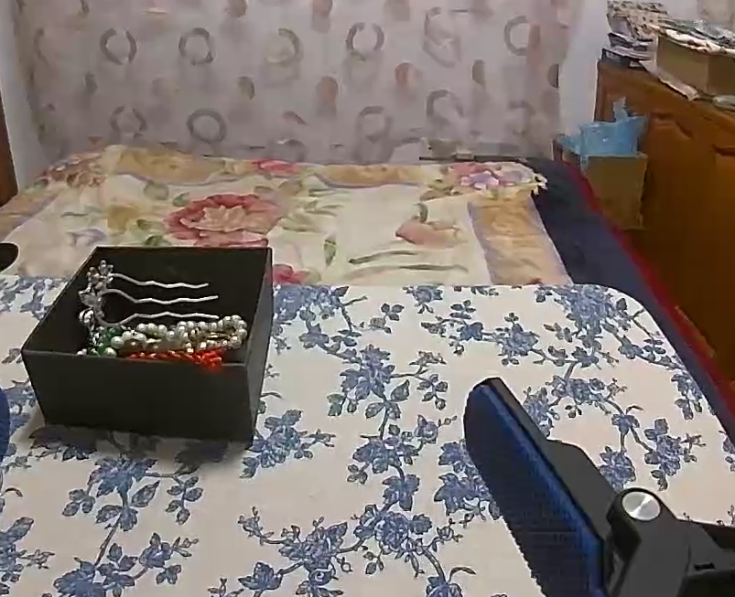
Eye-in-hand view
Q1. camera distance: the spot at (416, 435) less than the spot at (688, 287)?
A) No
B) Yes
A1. B

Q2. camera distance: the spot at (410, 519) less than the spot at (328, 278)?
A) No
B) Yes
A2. B

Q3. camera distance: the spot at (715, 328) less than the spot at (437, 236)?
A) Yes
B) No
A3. B

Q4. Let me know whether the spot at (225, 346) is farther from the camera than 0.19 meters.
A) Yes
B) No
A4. A

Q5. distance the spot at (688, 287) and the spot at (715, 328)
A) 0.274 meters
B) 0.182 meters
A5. B

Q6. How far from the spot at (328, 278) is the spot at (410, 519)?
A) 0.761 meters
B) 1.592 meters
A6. A

